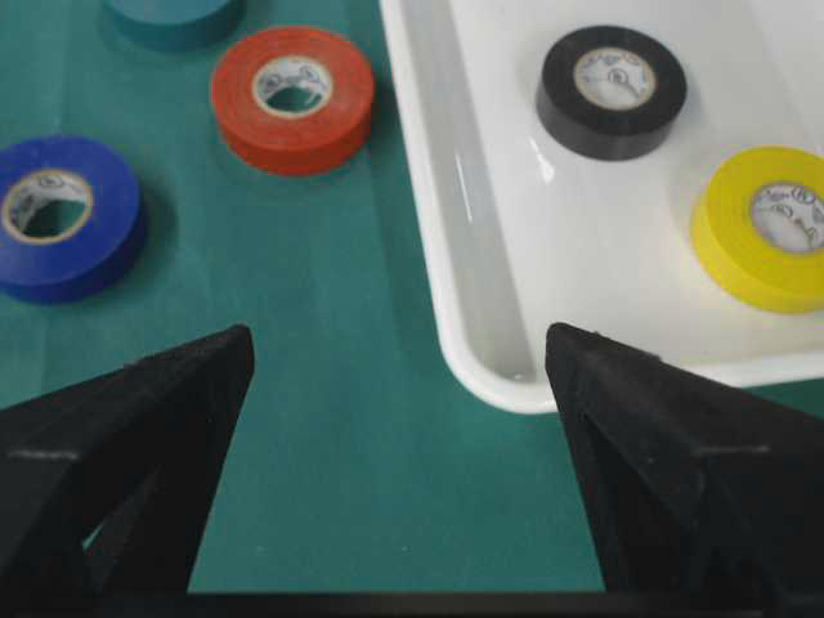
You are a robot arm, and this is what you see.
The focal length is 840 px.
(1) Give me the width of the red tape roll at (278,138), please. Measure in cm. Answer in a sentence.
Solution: For the red tape roll at (278,138), the width is 7.0cm.
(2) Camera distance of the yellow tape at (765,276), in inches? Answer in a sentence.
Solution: The range from the camera to the yellow tape at (765,276) is 13.4in.
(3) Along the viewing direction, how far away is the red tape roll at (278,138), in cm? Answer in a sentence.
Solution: From the viewpoint of this photo, the red tape roll at (278,138) is 35.9cm away.
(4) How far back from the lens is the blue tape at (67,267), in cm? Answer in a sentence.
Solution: Measured from the camera, the blue tape at (67,267) is 32.6cm away.
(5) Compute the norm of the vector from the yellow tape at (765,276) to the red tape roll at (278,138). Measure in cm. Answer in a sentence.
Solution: Between the yellow tape at (765,276) and the red tape roll at (278,138), the distance is 21.1cm.
